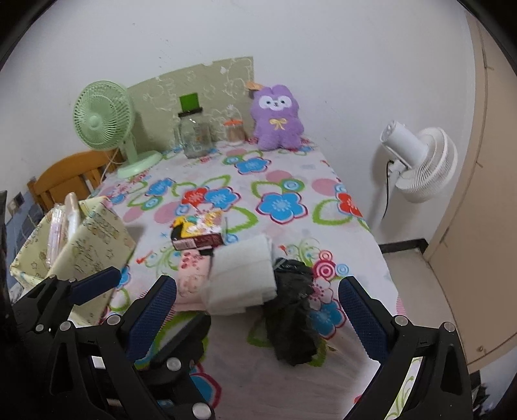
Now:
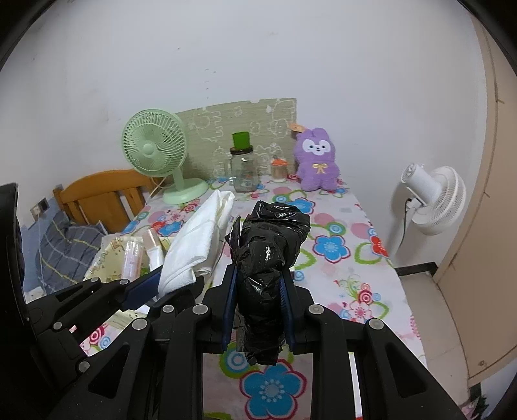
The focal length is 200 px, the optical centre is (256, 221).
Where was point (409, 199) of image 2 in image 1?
[391, 161]
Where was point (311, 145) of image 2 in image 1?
[268, 101]
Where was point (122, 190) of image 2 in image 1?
[85, 173]
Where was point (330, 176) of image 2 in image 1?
[291, 132]
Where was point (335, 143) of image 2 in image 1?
[299, 100]
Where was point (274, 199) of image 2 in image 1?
[225, 160]
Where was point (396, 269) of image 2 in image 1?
[381, 245]
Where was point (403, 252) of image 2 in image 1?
[388, 225]
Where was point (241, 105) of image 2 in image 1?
[194, 69]
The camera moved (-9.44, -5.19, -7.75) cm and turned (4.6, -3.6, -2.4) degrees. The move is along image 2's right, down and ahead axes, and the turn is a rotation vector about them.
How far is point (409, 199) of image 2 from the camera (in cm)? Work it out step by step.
Same point in image 1: (391, 161)
Lens distortion: too large to triangulate
Depth by eye ≈ 58.2 cm
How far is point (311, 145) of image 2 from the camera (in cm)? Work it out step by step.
Same point in image 1: (268, 101)
Lens distortion: too large to triangulate
Depth by eye ≈ 57.9 cm
